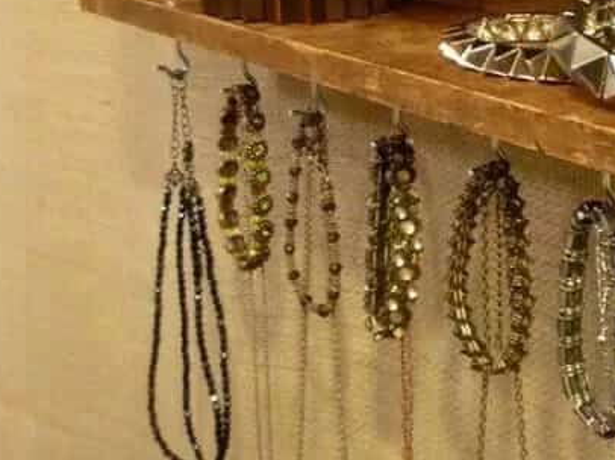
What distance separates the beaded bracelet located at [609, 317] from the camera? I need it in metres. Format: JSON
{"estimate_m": 0.641}
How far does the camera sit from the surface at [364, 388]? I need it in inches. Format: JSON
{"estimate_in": 34.5}
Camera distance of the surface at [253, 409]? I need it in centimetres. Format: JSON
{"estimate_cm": 95.9}
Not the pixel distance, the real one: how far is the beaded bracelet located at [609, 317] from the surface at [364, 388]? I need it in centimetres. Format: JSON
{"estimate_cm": 26.4}
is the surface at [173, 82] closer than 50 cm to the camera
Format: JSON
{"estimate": false}
